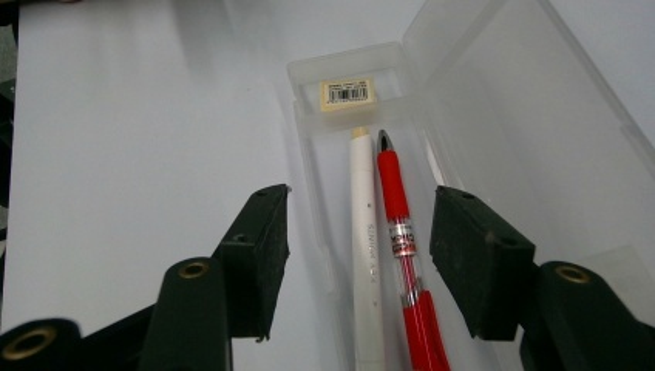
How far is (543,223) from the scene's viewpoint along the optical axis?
139mm

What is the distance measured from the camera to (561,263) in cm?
6.8

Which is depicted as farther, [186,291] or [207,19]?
[207,19]

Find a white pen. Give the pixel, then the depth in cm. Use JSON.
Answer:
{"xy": [363, 224], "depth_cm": 17.0}

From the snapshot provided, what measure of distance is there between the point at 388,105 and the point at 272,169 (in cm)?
8.2

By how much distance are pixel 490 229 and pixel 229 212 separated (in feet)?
0.48

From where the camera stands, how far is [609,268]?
0.11m

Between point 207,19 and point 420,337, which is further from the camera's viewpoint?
point 207,19

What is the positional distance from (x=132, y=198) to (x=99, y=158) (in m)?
0.04

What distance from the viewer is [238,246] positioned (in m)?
0.07

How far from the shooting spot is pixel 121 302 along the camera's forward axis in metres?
0.17

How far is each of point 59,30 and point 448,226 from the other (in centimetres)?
33.1

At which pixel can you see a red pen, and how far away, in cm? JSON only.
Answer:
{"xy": [402, 232], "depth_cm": 16.4}

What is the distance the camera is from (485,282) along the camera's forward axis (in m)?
0.07

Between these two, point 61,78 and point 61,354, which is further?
point 61,78

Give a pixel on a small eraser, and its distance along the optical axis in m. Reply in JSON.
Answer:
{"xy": [348, 93], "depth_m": 0.198}

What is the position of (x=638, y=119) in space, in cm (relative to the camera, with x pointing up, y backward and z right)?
(3.8, -19.2, 17.9)

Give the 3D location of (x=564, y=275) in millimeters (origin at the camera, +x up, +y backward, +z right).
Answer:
(-18, -66, 47)

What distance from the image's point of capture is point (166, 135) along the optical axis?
215mm

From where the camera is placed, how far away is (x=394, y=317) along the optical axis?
0.525ft
